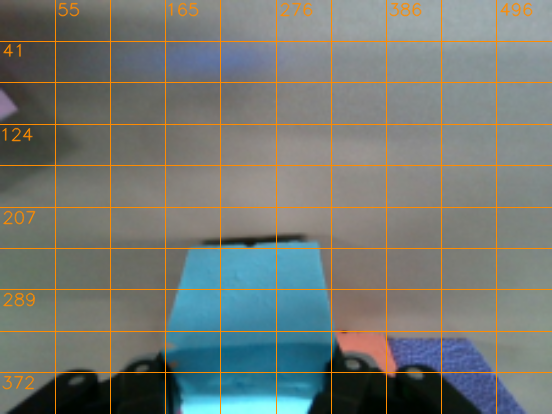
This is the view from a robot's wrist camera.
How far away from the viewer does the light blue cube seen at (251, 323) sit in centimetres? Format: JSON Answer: {"value_cm": 12.2}
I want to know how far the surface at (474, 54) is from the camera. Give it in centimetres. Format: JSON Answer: {"value_cm": 12.9}
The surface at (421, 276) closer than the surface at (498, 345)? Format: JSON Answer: {"value": true}
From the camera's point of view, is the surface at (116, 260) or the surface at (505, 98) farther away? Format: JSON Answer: {"value": "surface at (116, 260)"}
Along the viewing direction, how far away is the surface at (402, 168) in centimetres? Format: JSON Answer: {"value_cm": 15.4}
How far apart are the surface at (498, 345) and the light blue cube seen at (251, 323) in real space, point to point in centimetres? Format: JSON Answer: {"value_cm": 19.8}
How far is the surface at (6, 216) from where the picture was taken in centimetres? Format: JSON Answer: {"value_cm": 16.2}
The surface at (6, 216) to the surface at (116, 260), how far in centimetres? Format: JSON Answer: {"value_cm": 5.5}
